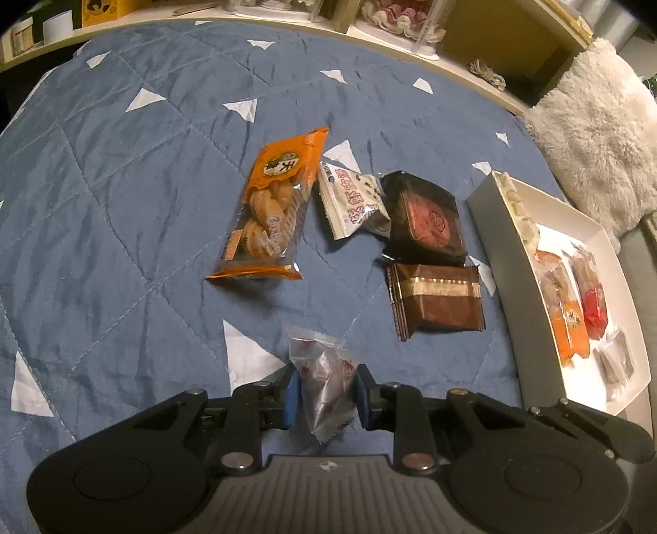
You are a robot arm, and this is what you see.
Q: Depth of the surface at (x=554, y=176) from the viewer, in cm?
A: 46.1 centimetres
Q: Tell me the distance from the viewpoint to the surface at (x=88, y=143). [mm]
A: 171 millimetres
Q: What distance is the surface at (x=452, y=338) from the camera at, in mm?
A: 226 millimetres
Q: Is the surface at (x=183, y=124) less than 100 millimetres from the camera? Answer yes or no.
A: no
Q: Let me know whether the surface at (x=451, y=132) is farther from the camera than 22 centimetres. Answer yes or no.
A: yes
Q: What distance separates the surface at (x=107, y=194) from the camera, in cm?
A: 16.7 centimetres
